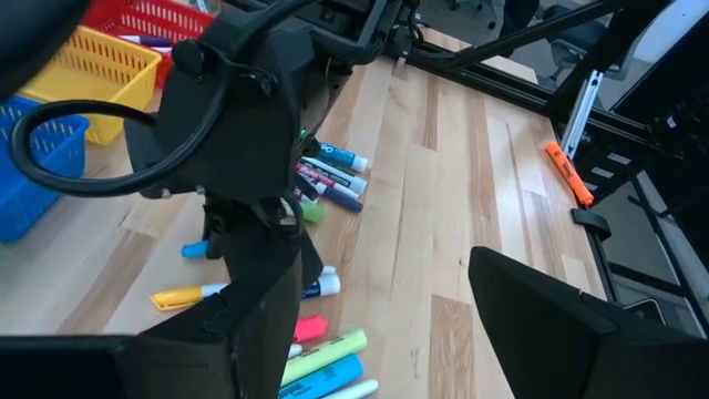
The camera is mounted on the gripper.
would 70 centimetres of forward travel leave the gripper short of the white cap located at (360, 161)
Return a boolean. false
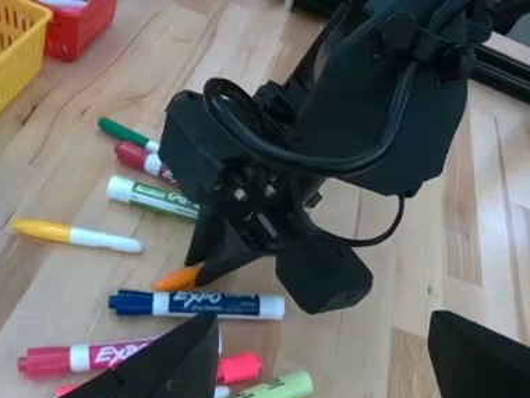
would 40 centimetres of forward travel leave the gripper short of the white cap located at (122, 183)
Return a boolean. false
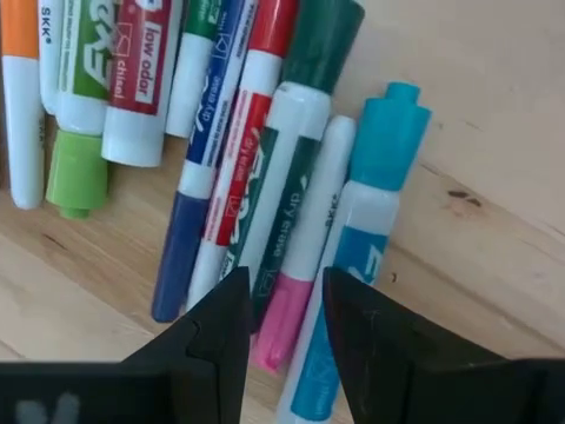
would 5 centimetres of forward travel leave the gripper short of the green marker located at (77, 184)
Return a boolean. false
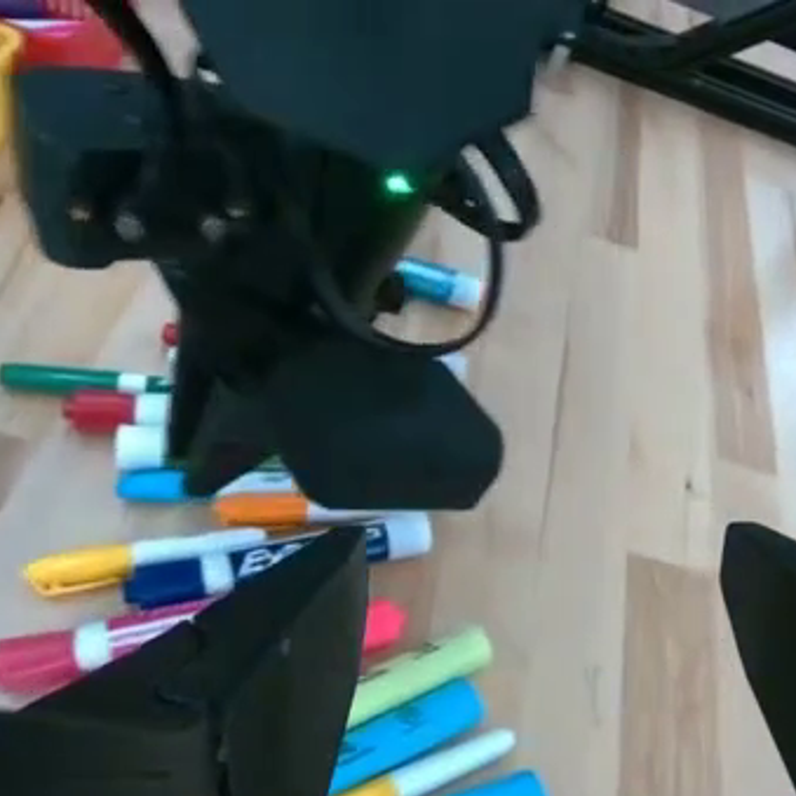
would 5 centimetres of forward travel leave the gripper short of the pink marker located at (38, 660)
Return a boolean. true
